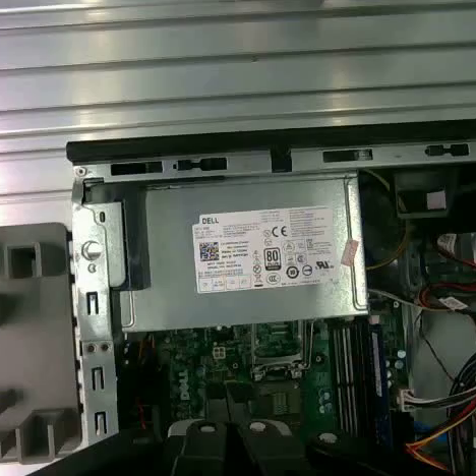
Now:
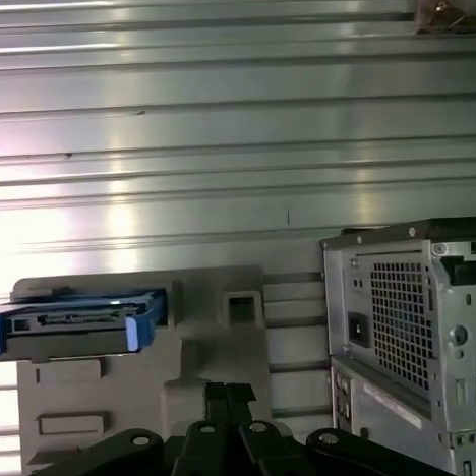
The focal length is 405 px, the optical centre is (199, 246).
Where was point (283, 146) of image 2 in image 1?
[89, 109]
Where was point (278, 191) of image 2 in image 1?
hidden
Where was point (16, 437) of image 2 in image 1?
out of view
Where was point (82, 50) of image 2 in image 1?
out of view
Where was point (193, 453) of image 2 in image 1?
on the gripper
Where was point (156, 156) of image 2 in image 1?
out of view
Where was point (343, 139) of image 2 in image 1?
[148, 101]
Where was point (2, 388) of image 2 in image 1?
out of view
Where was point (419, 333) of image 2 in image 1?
hidden
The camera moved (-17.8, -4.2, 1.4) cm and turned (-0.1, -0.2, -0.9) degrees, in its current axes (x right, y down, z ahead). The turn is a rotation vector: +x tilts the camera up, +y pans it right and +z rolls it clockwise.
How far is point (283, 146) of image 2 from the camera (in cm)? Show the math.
Same point in image 1: (89, 109)
Lens distortion: small
Corrected for the turn = (89, 109) rotated by (0.1, 0.2, 0.9) degrees = (93, 107)
Shift in x = 93 − 283 = -190 px
Pixels from centre = 93 − 199 = -106 px
Depth = (focal length × move right − pixels from centre × move ahead) ÷ shift = (405 × (-17.8) − (-106) × 1.4) ÷ (-190) = (-7209 − (-148.4)) ÷ (-190) = -7060.6 ÷ (-190) = 37.2 cm
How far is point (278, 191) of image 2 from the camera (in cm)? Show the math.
Same point in image 1: hidden, so can't triangulate
Depth by eye ≈ 36.7 cm
